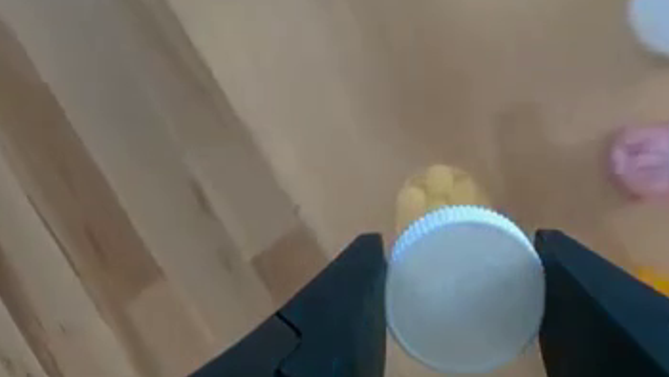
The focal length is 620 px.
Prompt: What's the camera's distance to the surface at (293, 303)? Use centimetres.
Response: 7.9

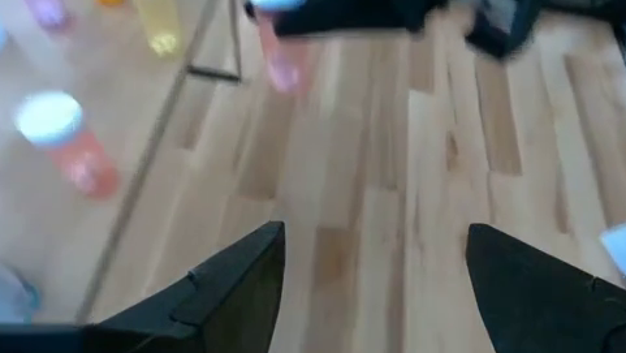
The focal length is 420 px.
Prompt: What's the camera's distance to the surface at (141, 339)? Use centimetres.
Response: 4.5

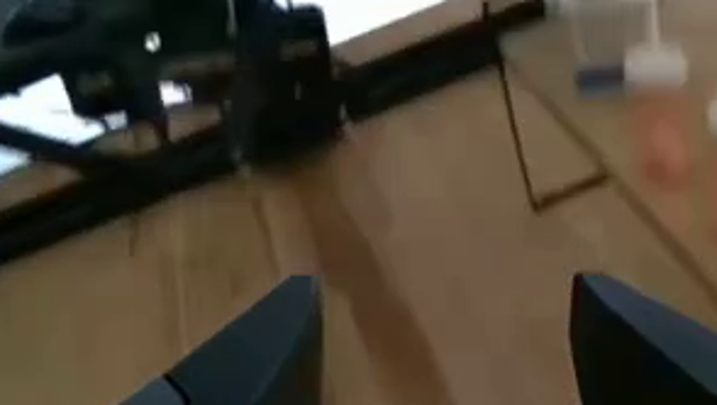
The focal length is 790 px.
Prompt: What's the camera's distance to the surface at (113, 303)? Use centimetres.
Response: 68.8

